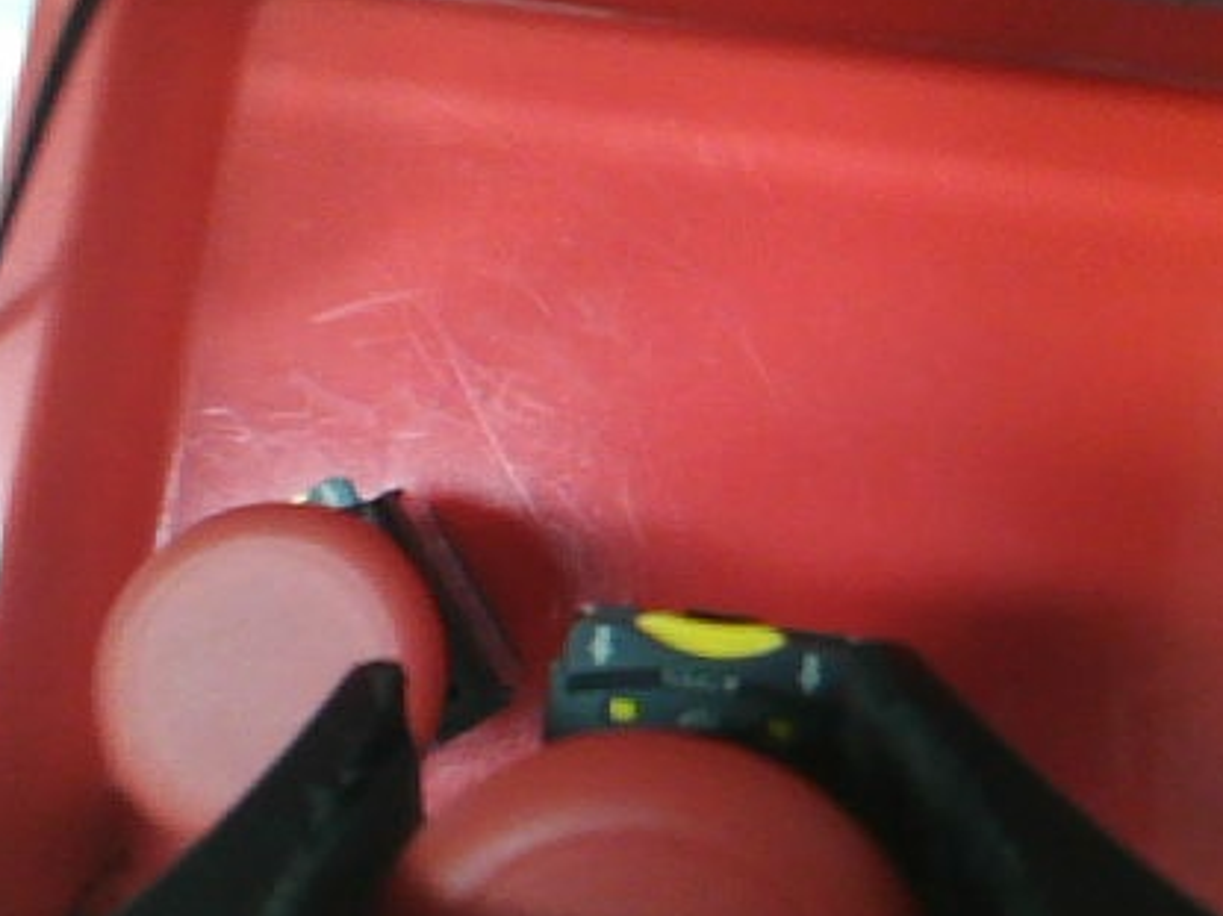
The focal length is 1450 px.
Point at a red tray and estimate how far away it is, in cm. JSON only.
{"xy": [767, 287], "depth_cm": 23.9}
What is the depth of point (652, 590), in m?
0.232
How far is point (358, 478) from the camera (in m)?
0.235
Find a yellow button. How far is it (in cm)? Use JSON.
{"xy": [708, 640], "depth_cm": 10.7}
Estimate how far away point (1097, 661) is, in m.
0.230
